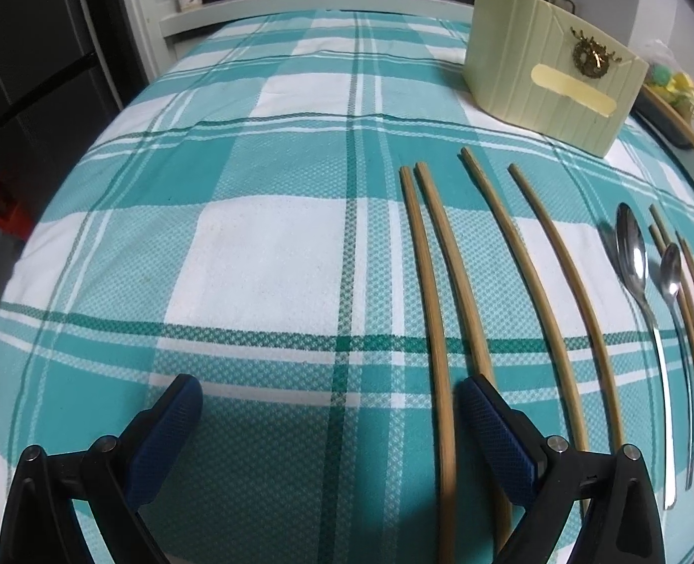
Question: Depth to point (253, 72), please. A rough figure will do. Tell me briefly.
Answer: Estimated at 26cm.

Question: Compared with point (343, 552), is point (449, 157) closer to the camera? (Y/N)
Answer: N.

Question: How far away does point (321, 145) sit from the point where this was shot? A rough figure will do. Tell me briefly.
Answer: Roughly 19cm from the viewpoint.

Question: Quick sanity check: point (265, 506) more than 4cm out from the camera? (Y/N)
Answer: Y.

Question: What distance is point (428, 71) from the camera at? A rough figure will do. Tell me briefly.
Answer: 27cm from the camera.

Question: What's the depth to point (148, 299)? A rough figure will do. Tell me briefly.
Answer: 13cm, roughly.

